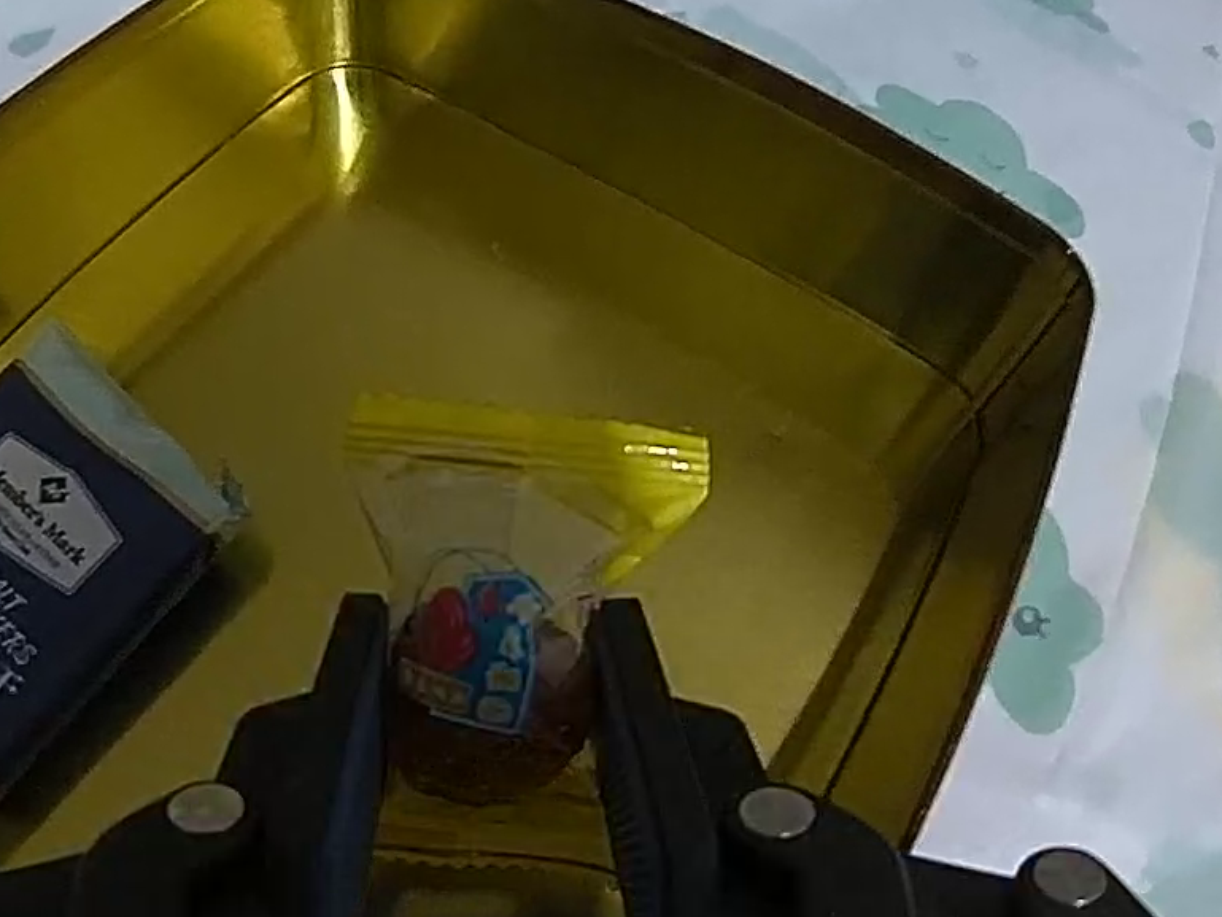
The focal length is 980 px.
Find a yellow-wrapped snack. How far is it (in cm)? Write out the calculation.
Pixel: (507, 517)
Opposite edges: (490, 802), (532, 413)
Size in the image = sqrt((532 - 490)**2 + (802 - 413)**2) = 391 px
True size ~ 4.7 cm
Distance = focal length * true size / size in the image = 980 * 4.7 / 391 = 11.8 cm
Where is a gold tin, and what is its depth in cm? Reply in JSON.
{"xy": [393, 158], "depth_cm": 21.4}
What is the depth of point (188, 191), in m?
0.20
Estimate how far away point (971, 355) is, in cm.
17.6
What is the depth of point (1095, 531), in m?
0.17
